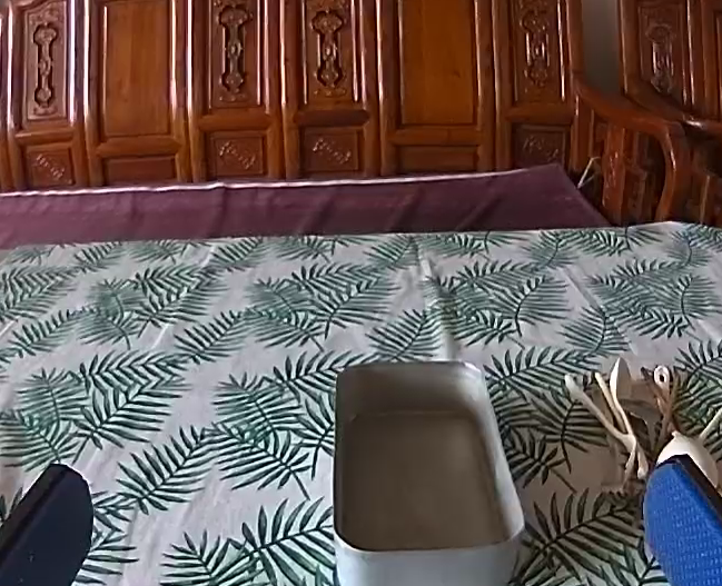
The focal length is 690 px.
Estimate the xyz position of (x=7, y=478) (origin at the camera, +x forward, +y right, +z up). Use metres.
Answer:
(0.510, -0.299, -0.159)

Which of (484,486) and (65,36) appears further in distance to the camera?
(65,36)

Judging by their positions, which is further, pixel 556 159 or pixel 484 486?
pixel 556 159

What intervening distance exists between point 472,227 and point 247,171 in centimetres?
59.1

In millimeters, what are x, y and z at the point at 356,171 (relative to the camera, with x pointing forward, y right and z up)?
(1565, -10, 279)

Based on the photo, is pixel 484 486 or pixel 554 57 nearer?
pixel 484 486

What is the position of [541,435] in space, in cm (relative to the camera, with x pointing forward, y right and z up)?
(56.5, 15.4, -12.3)

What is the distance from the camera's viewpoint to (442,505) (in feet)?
1.628

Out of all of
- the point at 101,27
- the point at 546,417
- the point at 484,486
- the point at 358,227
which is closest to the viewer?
the point at 484,486

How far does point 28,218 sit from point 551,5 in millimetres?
1279

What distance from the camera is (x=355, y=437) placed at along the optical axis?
566mm

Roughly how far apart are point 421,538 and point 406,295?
0.369 meters

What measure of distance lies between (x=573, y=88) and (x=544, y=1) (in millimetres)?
217

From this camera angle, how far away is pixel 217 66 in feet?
4.929

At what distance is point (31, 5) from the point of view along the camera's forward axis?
1462 millimetres

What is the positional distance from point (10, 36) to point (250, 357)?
131.7cm

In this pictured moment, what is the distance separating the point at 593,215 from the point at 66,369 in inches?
40.15

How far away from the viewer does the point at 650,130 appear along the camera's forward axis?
3.527ft

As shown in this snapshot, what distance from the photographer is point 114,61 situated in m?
1.499

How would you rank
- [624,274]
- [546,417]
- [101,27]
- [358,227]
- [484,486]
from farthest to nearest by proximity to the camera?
[101,27], [358,227], [624,274], [546,417], [484,486]

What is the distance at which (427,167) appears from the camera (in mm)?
1555

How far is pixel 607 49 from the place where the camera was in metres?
1.534

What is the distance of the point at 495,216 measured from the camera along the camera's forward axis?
129.4 centimetres
